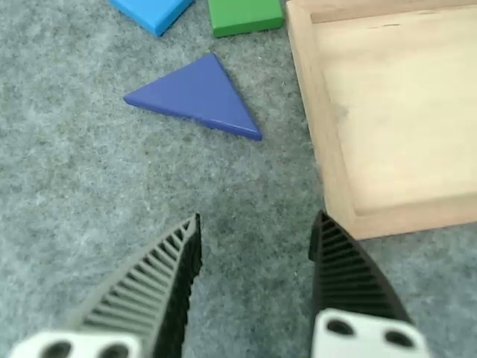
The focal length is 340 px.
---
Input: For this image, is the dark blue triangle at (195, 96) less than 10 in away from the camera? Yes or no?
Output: yes
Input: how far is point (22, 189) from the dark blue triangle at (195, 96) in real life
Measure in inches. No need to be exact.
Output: 3 in
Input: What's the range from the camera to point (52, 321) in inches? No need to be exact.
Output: 4 in
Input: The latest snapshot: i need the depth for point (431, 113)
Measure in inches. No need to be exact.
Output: 5 in
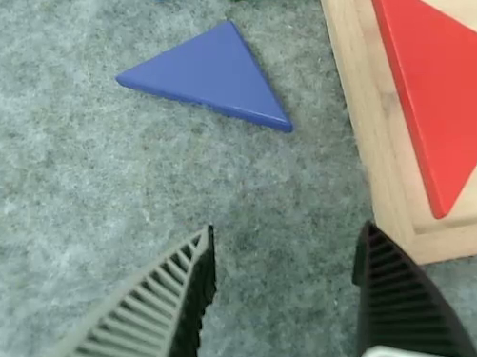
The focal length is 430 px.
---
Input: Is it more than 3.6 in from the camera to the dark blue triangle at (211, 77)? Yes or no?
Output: yes
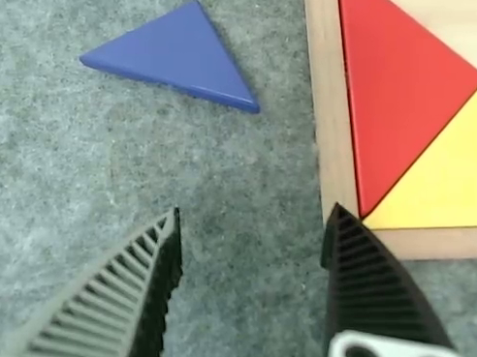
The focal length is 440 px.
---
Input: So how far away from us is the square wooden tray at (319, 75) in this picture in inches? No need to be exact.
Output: 5 in
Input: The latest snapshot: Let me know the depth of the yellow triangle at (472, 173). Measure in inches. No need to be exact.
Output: 5 in
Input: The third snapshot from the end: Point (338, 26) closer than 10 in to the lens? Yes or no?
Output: yes
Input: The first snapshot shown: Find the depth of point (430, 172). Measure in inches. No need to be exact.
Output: 5 in
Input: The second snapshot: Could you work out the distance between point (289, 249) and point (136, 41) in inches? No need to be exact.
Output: 3 in
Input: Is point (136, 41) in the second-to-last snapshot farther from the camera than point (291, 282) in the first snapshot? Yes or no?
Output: yes
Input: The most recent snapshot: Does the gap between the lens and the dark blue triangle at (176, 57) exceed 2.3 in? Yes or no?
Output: yes
